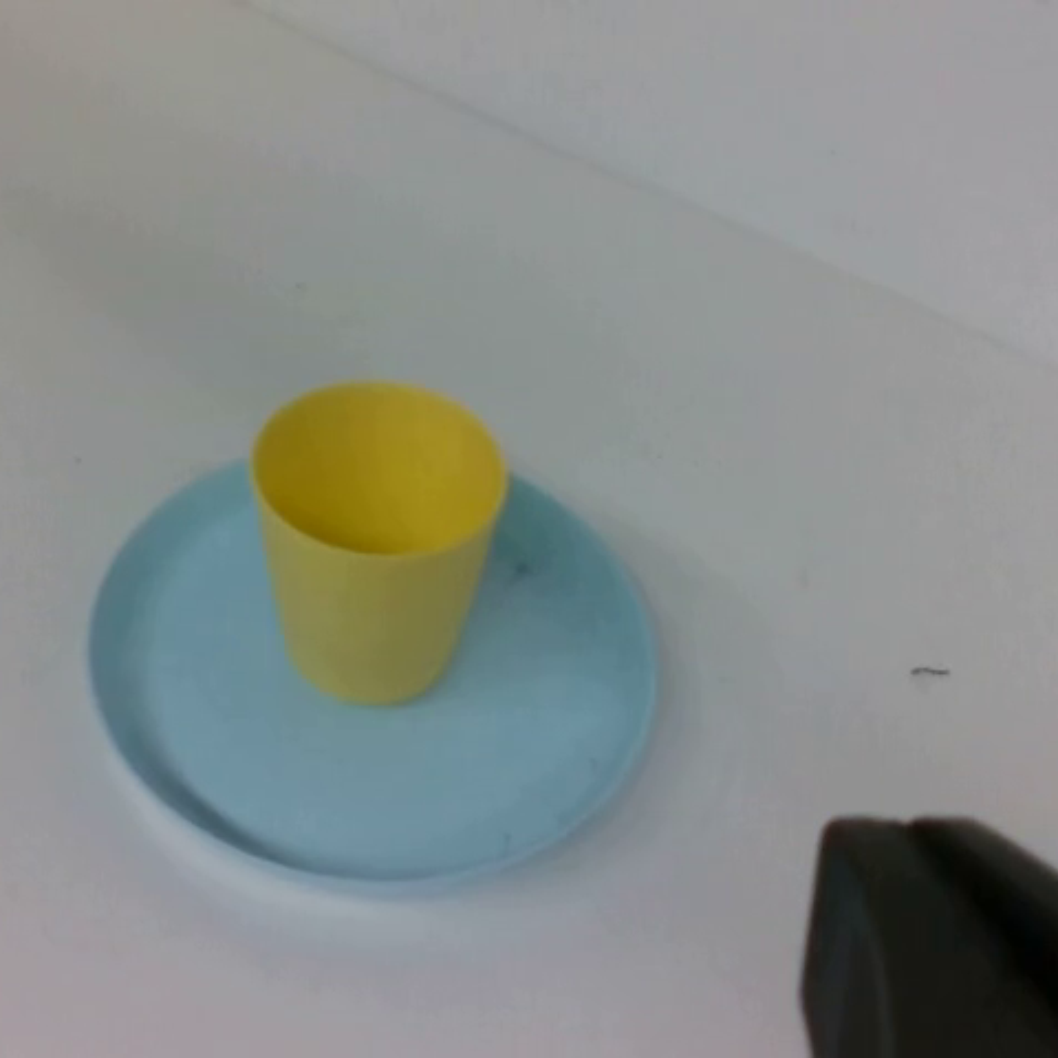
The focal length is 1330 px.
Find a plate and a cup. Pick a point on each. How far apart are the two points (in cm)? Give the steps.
Plate: pixel (446, 787), depth ≈ 40.7 cm
Cup: pixel (378, 474), depth ≈ 41.8 cm
Gap across the image ≈ 9.9 cm
Depth gap = 41.8 − 40.7 = 1.1 cm
Distance = √(gap across the image² + depth gap²) = √(9.9² + 1.1²) = 10.0 cm
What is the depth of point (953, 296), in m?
0.588
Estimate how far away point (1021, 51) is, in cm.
51.5
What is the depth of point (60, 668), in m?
0.438
